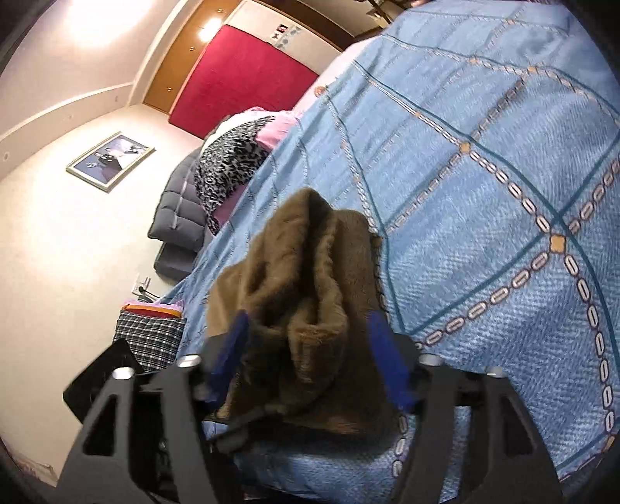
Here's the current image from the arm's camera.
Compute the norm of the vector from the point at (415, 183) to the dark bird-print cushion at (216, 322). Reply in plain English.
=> I can't find the dark bird-print cushion in this picture.
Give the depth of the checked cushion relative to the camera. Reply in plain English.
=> That's 83.9cm.
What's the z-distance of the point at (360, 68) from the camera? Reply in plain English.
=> Depth: 47.4cm.
